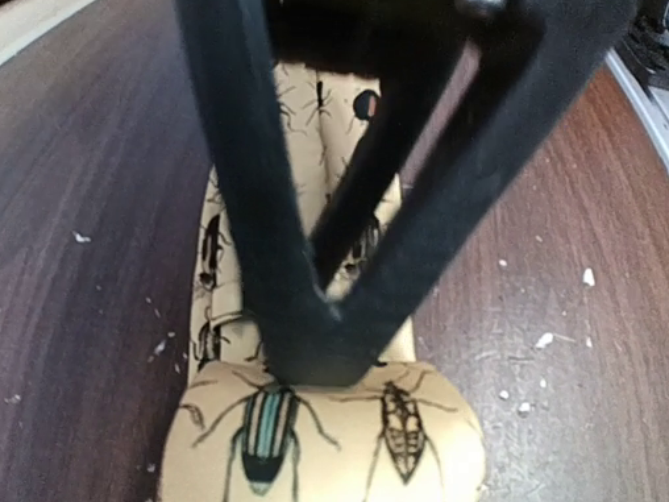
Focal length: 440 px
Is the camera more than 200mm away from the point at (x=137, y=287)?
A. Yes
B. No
B

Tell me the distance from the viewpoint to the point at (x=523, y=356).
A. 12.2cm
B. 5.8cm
A

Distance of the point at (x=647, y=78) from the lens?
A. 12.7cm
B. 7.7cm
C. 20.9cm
C

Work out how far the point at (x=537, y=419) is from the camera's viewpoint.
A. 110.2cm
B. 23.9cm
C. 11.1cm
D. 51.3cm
C

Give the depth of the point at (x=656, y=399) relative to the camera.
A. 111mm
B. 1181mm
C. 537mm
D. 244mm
A

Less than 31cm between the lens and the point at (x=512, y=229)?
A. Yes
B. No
A

